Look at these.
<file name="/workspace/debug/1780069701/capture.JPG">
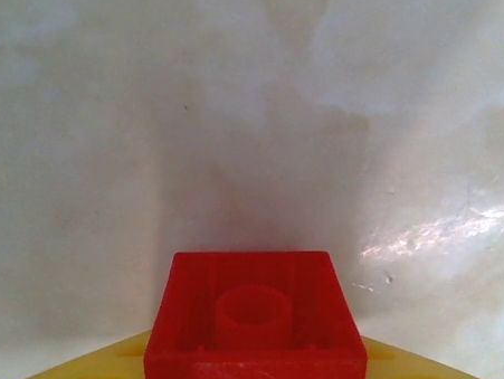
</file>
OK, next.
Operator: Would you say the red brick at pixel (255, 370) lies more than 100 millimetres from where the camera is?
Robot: nope
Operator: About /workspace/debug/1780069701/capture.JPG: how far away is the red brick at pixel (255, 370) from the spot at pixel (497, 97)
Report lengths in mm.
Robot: about 73 millimetres
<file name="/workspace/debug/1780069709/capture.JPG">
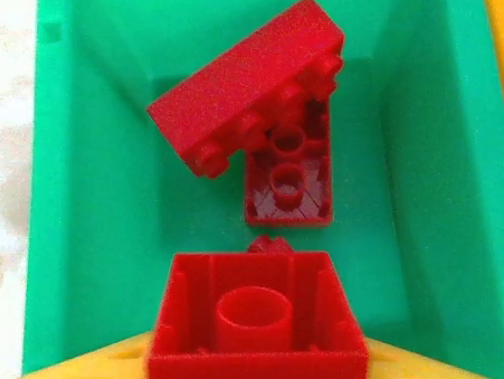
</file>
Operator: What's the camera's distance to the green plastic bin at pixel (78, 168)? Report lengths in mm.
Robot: about 118 millimetres
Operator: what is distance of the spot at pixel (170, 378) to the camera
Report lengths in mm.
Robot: about 60 millimetres
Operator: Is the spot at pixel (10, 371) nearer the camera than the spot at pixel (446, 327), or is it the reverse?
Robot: the spot at pixel (446, 327)
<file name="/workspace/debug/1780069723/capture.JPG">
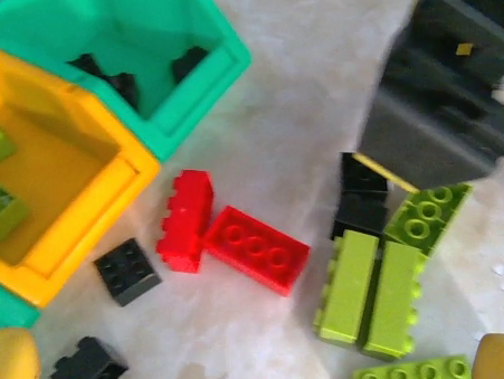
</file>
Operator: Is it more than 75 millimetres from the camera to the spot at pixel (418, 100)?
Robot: yep
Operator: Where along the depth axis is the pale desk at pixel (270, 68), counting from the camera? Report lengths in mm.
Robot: about 391 millimetres
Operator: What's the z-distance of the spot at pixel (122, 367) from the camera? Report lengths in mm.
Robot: about 262 millimetres
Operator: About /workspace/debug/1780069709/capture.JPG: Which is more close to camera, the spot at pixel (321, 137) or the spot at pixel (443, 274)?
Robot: the spot at pixel (443, 274)
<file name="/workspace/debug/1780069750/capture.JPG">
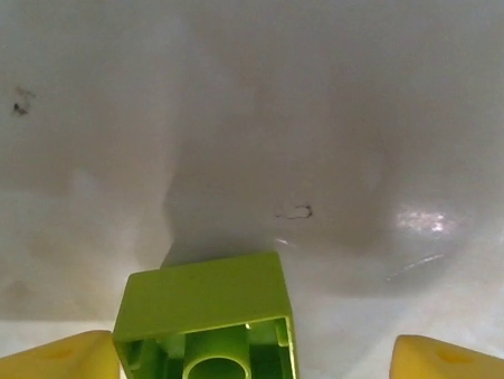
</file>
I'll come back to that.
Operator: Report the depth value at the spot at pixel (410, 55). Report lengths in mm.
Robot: about 81 millimetres
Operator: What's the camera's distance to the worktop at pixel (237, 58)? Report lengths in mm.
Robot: about 79 millimetres
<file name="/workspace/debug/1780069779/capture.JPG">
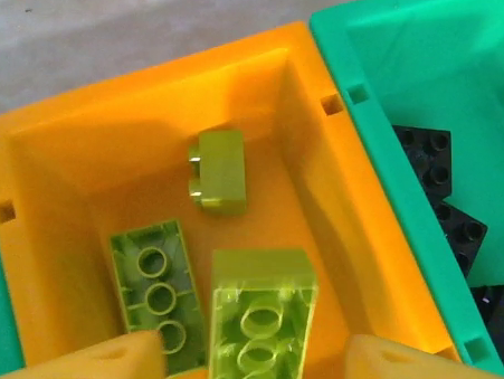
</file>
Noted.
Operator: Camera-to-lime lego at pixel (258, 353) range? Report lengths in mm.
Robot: about 131 millimetres
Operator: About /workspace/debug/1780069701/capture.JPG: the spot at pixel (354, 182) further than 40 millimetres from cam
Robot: yep
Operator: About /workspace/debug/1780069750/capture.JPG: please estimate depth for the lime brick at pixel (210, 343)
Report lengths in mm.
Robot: about 81 millimetres
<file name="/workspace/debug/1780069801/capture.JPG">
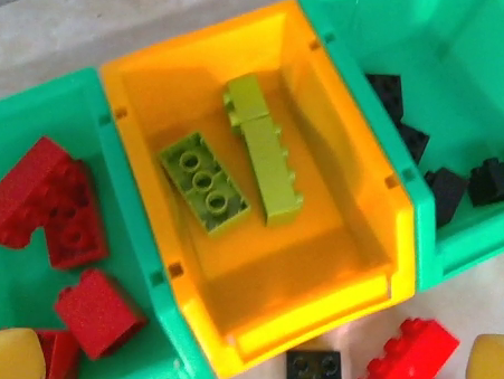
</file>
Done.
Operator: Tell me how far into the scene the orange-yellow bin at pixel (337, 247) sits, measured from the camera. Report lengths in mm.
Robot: about 286 millimetres
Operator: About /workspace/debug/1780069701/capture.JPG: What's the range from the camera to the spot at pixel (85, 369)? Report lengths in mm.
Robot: about 72 millimetres
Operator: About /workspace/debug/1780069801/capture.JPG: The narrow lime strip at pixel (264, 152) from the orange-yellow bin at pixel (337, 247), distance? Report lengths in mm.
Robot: about 78 millimetres
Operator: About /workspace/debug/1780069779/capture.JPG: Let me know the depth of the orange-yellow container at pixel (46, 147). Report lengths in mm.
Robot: about 158 millimetres
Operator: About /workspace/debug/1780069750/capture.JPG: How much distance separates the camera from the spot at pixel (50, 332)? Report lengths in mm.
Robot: about 102 millimetres
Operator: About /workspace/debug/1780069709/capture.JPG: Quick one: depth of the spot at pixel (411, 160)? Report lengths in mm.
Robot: about 151 millimetres
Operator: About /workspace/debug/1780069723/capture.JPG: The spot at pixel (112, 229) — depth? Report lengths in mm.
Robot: about 321 millimetres
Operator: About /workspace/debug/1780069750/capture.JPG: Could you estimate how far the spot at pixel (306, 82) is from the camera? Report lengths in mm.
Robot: about 82 millimetres
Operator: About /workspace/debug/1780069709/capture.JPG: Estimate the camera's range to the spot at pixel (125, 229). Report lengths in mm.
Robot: about 145 millimetres
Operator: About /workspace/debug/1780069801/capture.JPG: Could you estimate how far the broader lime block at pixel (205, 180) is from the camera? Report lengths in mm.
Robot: about 283 millimetres
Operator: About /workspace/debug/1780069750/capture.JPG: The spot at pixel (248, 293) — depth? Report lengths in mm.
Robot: about 82 millimetres
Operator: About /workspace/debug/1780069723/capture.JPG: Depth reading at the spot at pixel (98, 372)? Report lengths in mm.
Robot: about 242 millimetres
